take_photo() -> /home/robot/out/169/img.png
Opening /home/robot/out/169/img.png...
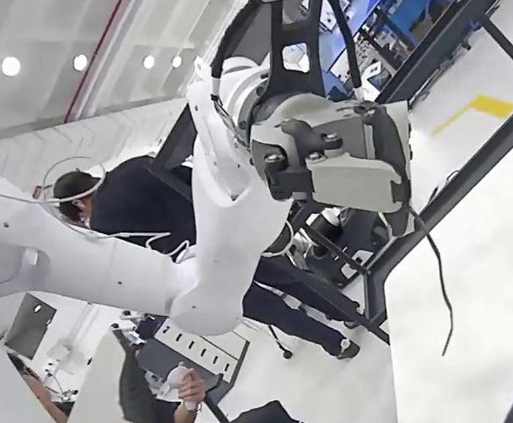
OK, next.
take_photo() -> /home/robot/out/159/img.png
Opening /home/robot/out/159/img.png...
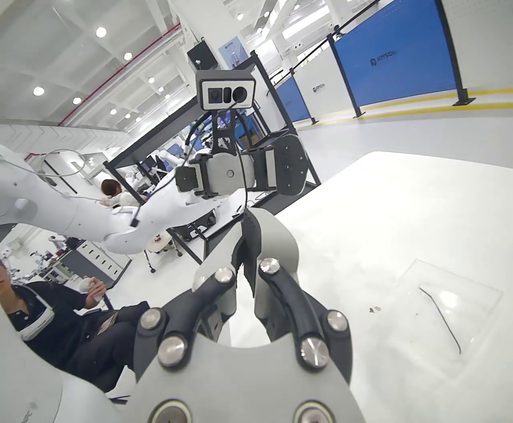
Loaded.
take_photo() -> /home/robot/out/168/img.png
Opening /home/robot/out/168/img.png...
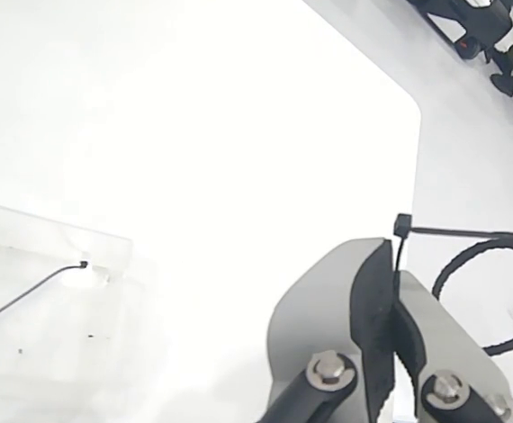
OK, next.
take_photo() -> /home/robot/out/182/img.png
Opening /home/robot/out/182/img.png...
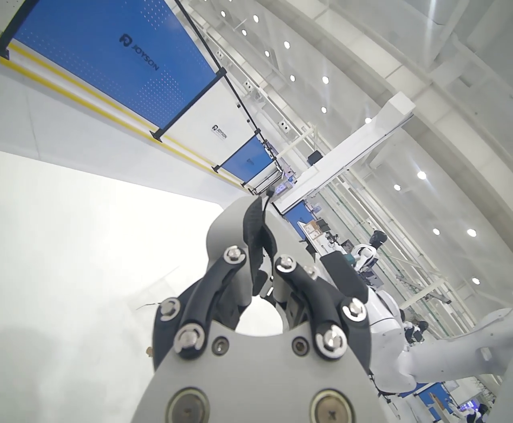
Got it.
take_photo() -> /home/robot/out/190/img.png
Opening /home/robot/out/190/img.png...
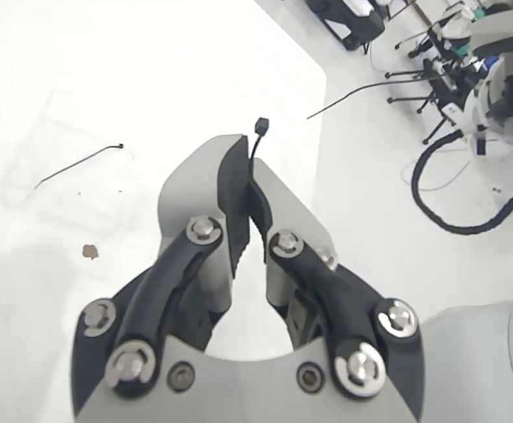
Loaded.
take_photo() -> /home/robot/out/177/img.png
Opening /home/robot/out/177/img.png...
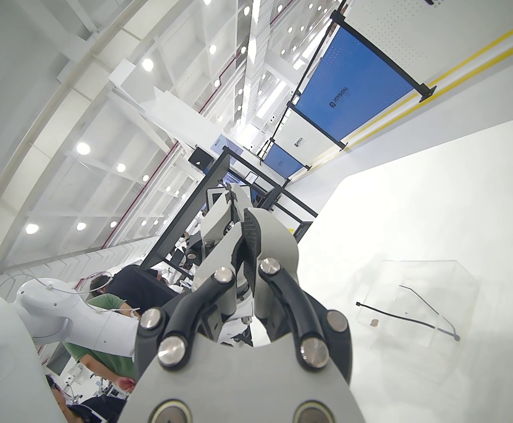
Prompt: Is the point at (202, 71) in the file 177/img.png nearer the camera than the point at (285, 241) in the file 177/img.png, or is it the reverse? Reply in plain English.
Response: The point at (285, 241) in the file 177/img.png is closer to the camera.

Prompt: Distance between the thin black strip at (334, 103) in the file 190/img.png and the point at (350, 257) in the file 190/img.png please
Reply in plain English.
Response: Roughly 1142 mm in a straight line.

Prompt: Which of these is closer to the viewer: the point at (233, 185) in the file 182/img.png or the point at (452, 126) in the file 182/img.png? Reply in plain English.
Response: The closer one is the point at (452, 126) in the file 182/img.png.

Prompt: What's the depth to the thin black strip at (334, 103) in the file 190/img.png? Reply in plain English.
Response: Maybe 2258 mm.

